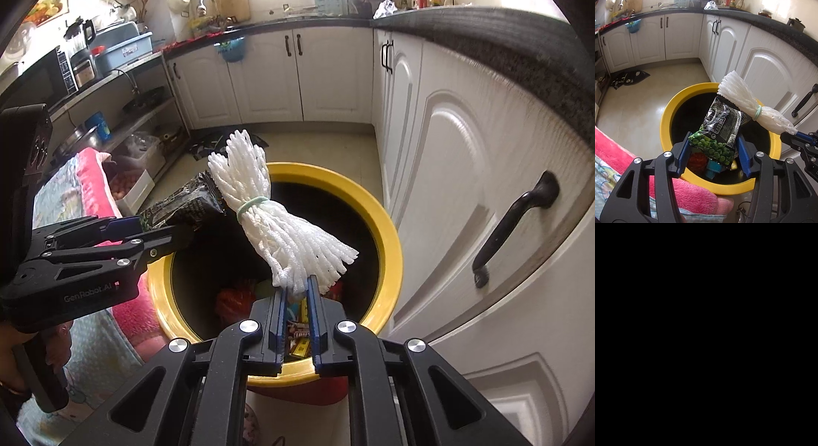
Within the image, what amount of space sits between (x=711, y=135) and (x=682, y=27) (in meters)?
1.20

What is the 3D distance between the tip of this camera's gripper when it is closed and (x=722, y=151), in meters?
0.04

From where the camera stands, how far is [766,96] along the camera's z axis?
13.51 inches

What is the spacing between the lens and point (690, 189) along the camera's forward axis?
4.17 inches

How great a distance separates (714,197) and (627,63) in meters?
1.48

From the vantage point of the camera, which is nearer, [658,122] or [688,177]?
[688,177]

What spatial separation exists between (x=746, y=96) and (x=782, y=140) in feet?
0.29

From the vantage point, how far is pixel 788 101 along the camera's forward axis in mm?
252

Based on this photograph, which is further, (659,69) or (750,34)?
(659,69)

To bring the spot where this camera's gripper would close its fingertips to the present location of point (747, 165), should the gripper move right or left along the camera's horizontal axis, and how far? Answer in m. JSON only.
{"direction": "right", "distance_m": 0.023}

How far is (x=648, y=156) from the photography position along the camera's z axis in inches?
23.08

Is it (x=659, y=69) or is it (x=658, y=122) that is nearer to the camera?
(x=658, y=122)

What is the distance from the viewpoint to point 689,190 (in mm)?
103

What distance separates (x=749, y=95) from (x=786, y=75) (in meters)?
0.22

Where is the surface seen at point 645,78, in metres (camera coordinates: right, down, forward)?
(-0.720, -0.379, 1.040)

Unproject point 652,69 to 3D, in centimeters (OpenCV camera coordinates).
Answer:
(-70.1, -52.3, 114.3)

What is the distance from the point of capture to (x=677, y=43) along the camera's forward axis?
3.228ft

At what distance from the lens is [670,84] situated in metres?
1.02

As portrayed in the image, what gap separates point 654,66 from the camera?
1.15 metres

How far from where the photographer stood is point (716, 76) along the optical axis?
0.80m

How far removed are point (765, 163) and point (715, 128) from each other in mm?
56

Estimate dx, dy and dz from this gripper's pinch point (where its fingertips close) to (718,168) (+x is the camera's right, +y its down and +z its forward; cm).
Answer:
(2.6, 14.6, 16.5)

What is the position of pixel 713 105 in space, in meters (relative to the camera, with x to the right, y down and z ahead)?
(0.009, -0.008, 0.124)

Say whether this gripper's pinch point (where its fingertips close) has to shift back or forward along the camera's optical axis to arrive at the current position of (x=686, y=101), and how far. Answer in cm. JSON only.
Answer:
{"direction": "forward", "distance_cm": 11.7}

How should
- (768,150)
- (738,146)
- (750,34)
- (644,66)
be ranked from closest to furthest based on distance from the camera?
(738,146) < (768,150) < (750,34) < (644,66)

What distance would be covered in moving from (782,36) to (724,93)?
0.29 metres

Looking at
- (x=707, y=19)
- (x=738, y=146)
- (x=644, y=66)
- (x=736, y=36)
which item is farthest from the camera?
(x=644, y=66)
